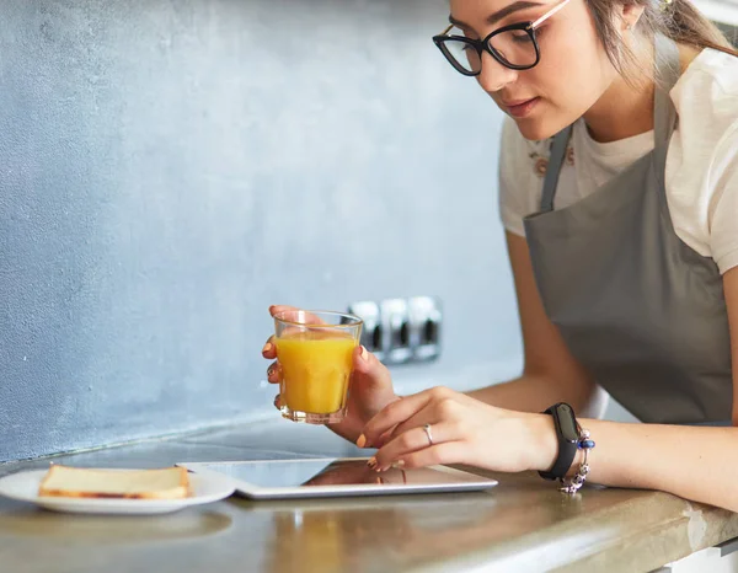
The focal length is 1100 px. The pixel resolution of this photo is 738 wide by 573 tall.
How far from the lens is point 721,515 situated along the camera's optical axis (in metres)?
1.36

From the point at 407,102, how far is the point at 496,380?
66cm

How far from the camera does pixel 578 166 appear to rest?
173 centimetres

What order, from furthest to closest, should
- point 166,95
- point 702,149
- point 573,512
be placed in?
point 166,95 > point 702,149 > point 573,512

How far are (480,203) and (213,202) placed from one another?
0.83m

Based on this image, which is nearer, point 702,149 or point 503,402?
point 702,149

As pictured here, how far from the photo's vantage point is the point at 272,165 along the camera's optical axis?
6.25 feet

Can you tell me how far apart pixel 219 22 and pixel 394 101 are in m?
0.50

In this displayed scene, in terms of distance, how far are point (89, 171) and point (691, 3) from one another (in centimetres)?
92

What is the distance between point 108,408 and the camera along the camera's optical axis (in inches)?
64.5

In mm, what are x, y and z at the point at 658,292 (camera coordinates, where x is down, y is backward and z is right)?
(8, -1585, 416)

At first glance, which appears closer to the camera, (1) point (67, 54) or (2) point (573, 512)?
(2) point (573, 512)

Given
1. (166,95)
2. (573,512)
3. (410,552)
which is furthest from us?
(166,95)

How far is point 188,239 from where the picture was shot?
68.6 inches

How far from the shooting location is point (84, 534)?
1037 mm

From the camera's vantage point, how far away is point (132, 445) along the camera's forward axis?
5.45 ft

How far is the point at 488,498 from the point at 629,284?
1.64ft

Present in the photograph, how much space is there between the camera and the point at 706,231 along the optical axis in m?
1.45

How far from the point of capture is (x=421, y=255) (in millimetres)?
2283

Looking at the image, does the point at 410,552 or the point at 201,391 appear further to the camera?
the point at 201,391

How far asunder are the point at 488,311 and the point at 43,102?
1257 millimetres

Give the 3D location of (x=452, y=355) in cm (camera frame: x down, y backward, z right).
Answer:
(15, -238, 18)

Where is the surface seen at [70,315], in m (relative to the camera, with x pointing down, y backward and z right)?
(0.04, -1.57, -0.42)
